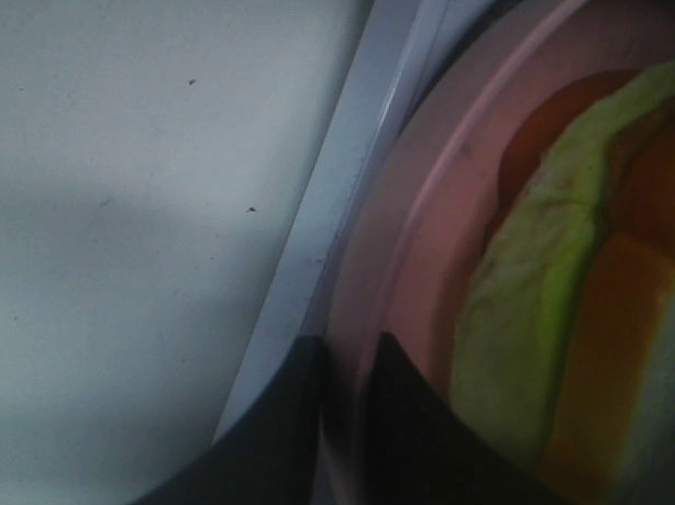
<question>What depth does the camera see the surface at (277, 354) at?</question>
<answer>14.6cm.</answer>
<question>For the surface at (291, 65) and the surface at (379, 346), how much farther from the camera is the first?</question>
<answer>7.9cm.</answer>
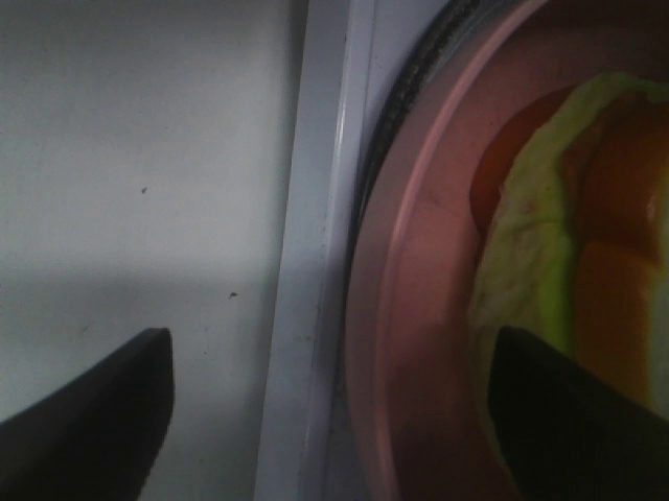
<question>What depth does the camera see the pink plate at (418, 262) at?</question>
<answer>15.2cm.</answer>
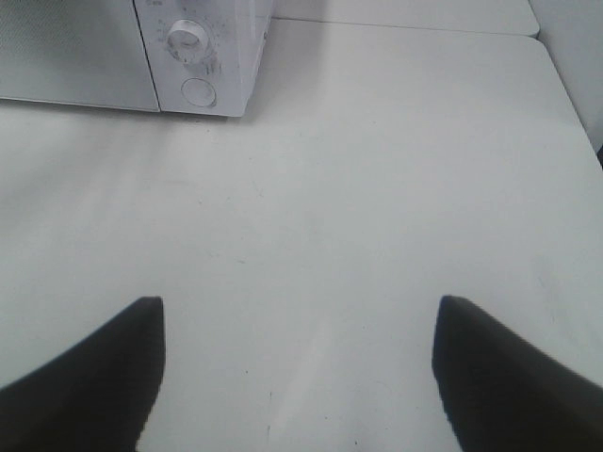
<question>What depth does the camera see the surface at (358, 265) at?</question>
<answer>42.0cm.</answer>
